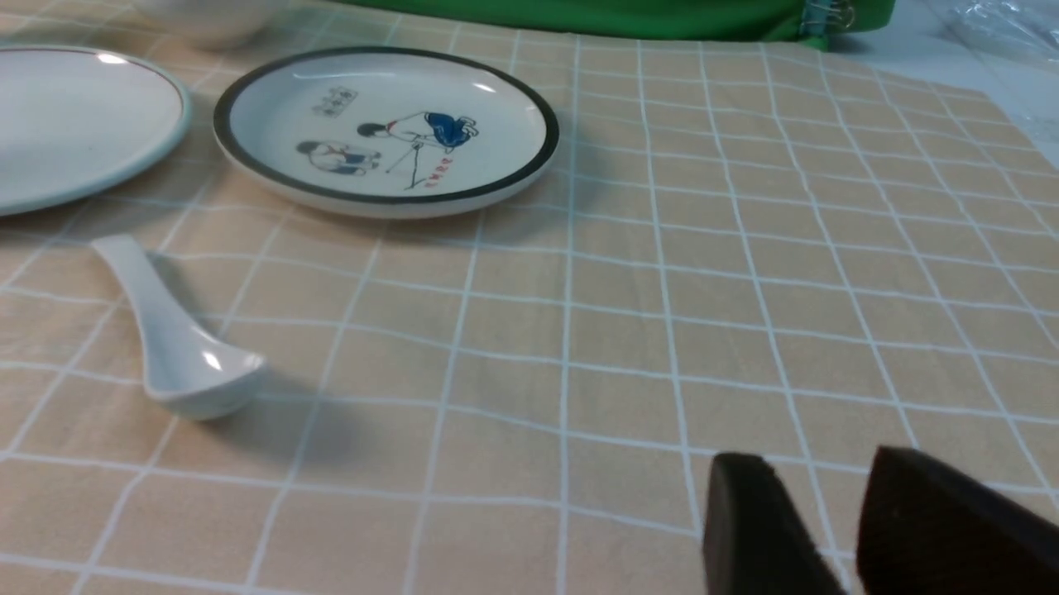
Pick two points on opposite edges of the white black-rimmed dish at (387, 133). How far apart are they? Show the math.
True size ≈ 18.7 cm
Edges: (214, 128), (557, 137)
Size in pixels = √((557 − 214)² + (137 − 128)²) = 343 px
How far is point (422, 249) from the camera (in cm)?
37.9
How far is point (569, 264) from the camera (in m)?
0.385
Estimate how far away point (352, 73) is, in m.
0.496
